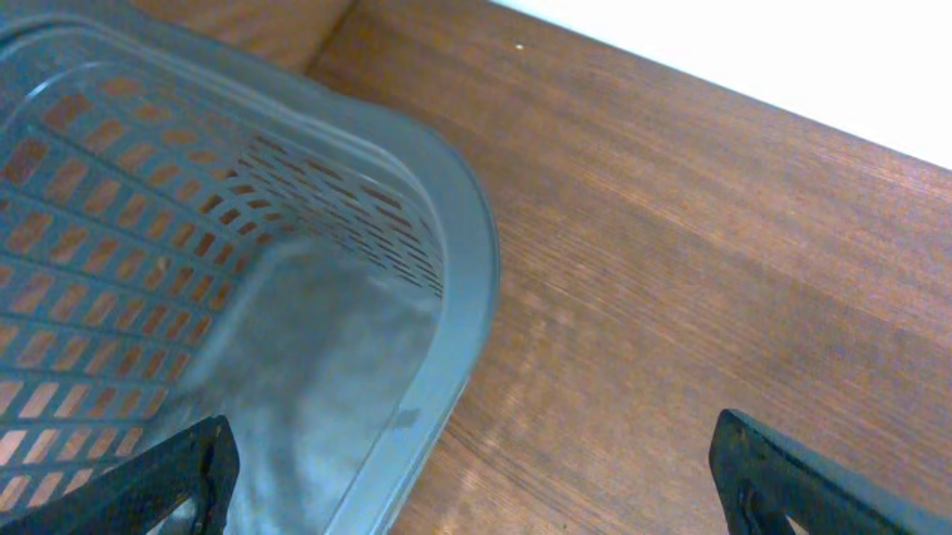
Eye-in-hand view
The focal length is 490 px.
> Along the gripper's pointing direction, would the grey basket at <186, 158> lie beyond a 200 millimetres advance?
Yes
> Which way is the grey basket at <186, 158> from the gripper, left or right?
left
